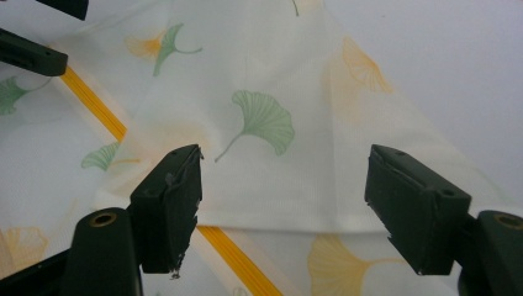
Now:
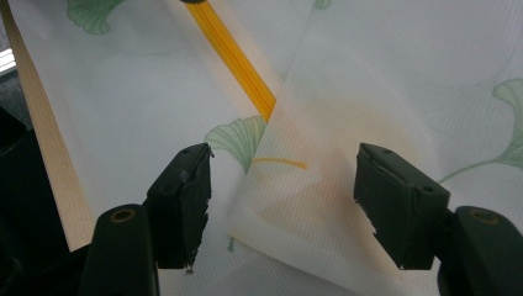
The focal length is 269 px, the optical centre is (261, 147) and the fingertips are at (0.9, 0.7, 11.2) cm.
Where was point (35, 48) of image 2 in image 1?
out of view
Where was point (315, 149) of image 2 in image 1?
[147, 151]
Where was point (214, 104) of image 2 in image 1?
[88, 140]
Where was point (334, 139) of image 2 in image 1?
[160, 143]
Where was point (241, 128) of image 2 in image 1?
[105, 151]
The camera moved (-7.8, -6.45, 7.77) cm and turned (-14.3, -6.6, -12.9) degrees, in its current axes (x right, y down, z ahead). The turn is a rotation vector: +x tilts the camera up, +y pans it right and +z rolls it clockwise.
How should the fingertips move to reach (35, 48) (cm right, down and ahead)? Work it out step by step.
In image 1: out of view, so can't triangulate
Depth ≈ 14.1 cm
Right of the camera ≈ -12.0 cm
Down from the camera ≈ -5.2 cm
From the fingertips = (right, down, depth) - fingertips = (-12.0, -5.2, 14.1) - (0.9, 0.7, 11.2) = (-12.9, -5.9, 2.9) cm
Is that point where the fingertips would close? no
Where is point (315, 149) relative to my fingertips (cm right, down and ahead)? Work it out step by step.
In image 1: (147, 151)
Lens distortion: small
Without the rotation = (147, 151) rotated by (14.3, 6.6, 12.9) degrees = (188, 62)
Disparity in x = 188 - 315 = -127 px
Pixels from centre = 188 - 261 = -73 px
Depth = (focal length × move right - pixels from centre × move ahead) / disparity = (269 × (-7.8) - (-73) × 7.77) / (-127) = (-2098.2 - (-567.21)) / (-127) = -1530.99 / (-127) = 12.1 cm
Right of the camera = (x - centre x) × depth / focal length = (315 - 261) × 12.1 / 269 = 2.4 cm
Down from the camera = (y - centre y) × depth / focal length = (149 - 147) × 12.1 / 269 = 0.1 cm
From the fingertips = (right, down, depth) - fingertips = (2.4, 0.1, 12.1) - (0.9, 0.7, 11.2) = (1.5, -0.6, 0.9) cm
Is that point where the fingertips would close? maybe
